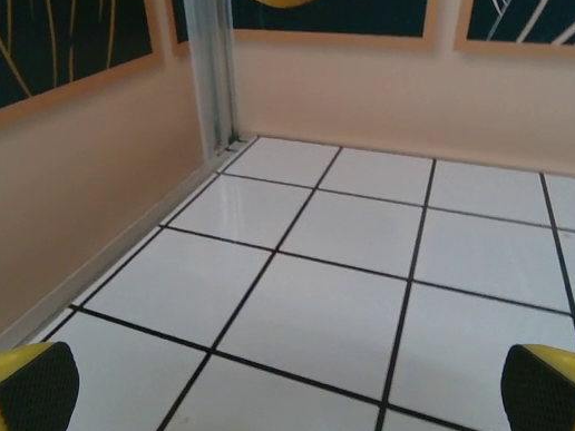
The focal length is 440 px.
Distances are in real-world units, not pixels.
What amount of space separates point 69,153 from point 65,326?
153mm

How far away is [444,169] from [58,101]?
356 mm

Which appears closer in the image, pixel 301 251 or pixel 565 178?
pixel 301 251

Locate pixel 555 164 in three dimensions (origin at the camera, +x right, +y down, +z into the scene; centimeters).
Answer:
(27.5, -5.3, 45.0)

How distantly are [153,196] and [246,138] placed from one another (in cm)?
15.2

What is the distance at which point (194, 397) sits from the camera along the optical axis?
0.768ft

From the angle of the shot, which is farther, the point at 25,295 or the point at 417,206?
the point at 417,206

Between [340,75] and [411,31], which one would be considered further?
[340,75]

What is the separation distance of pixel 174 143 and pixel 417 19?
0.29 metres

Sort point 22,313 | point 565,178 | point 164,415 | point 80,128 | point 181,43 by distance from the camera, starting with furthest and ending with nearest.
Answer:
point 181,43, point 565,178, point 80,128, point 22,313, point 164,415

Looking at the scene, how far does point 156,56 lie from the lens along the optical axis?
1.469 ft

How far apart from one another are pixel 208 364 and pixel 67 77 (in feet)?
0.84

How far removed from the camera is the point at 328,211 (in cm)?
38.5

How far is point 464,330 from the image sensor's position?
10.54 inches

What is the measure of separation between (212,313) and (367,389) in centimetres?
10.7

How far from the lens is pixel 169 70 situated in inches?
18.58

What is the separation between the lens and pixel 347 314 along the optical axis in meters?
0.28

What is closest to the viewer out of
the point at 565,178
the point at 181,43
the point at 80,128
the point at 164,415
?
the point at 164,415

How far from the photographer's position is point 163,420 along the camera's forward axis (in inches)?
8.77

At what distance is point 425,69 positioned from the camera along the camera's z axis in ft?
1.50

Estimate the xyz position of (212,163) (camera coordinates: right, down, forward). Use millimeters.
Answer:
(-81, -56, 472)

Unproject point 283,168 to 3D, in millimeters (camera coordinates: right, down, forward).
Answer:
(-4, -48, 456)

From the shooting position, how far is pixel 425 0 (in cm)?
42.8
